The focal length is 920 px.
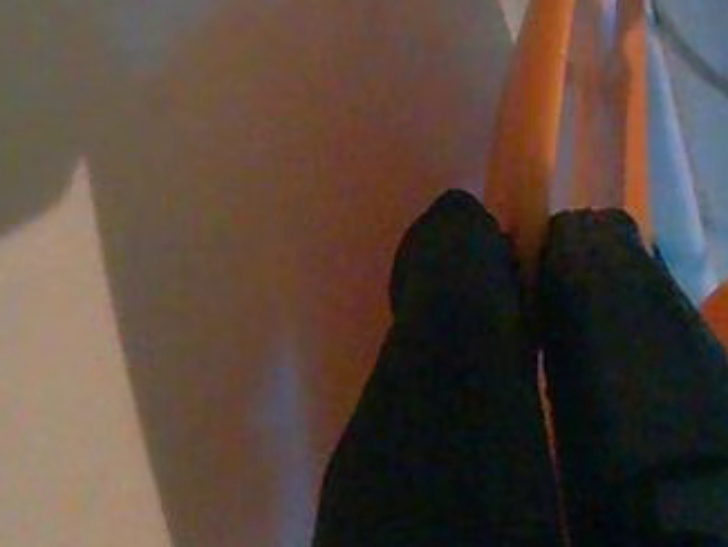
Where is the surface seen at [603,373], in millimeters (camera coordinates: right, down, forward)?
(18, 8, 69)

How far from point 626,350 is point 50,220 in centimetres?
5.5

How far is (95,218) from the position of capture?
0.094m

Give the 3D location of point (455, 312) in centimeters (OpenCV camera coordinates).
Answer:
(0.8, 0.3, 7.5)

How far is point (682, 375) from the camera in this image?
0.066 metres

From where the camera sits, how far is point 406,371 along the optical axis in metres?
0.071

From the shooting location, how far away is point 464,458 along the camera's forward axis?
63 millimetres

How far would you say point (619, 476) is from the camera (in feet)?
0.205

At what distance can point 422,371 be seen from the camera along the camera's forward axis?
0.230 ft

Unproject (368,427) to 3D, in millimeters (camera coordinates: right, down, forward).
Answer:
(0, 11, 68)

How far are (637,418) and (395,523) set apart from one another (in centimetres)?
1.9

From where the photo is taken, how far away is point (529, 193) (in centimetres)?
9.3

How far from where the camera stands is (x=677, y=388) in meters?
0.065

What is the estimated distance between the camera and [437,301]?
77mm
